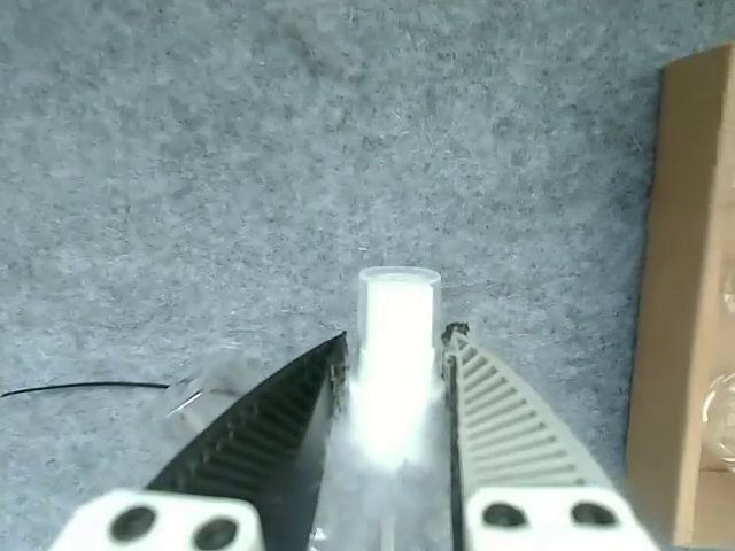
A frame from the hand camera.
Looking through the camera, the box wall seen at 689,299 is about 147 millimetres away.
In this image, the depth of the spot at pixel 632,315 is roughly 185 millimetres.
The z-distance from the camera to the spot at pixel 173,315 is 199 millimetres.
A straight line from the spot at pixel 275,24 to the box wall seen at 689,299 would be 151 millimetres long.
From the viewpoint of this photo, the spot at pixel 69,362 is 209 millimetres away.
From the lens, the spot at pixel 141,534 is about 73 millimetres away.
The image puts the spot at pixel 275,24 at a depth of 168 millimetres.
